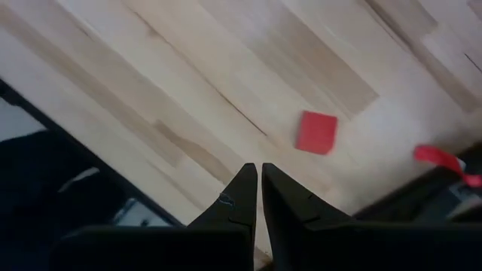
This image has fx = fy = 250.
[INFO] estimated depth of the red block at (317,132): 9 inches
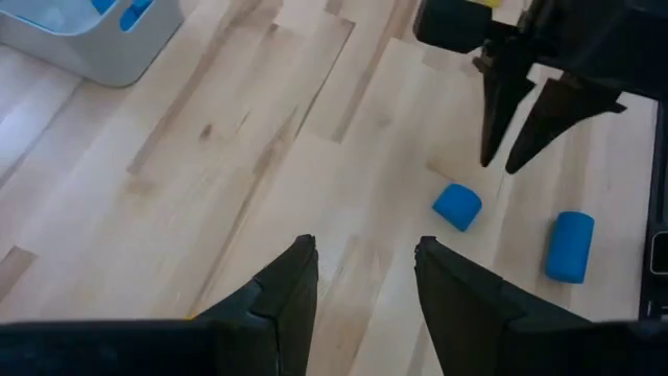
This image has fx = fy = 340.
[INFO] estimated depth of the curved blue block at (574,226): 12 inches
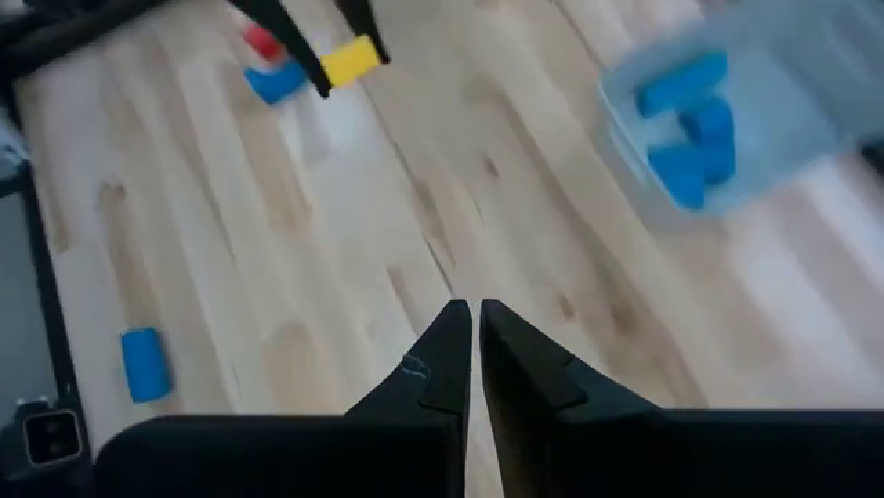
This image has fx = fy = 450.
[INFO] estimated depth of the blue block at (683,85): 15 inches
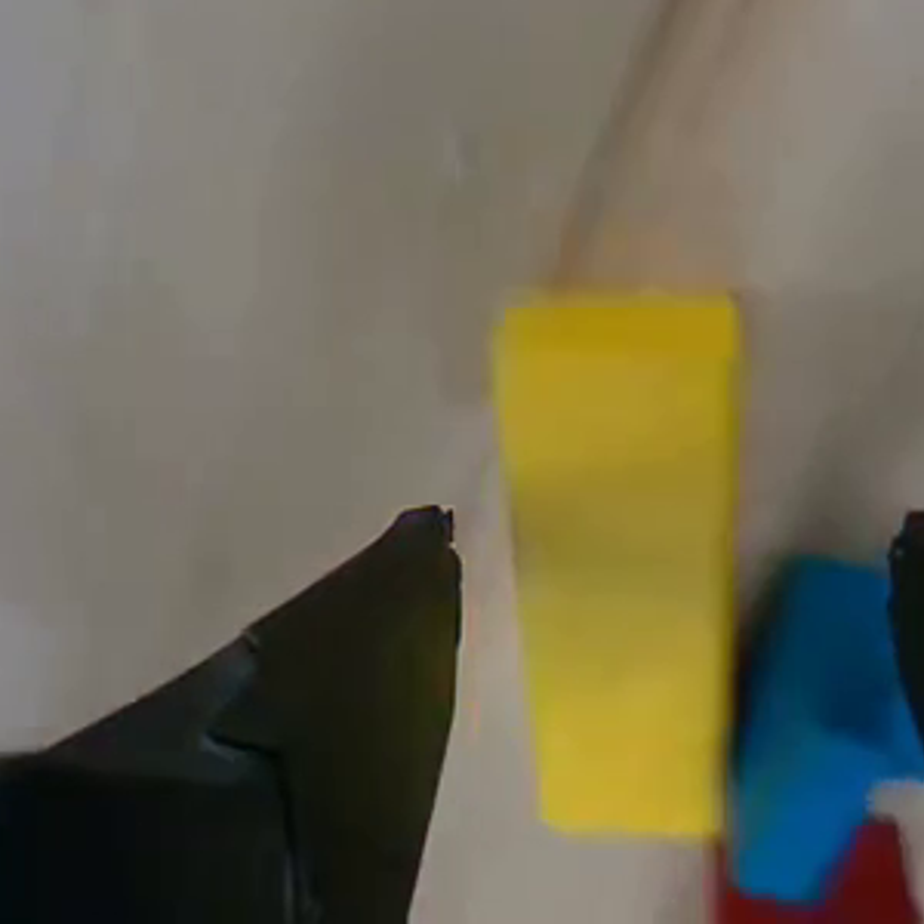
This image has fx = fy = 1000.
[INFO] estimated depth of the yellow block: 4 inches
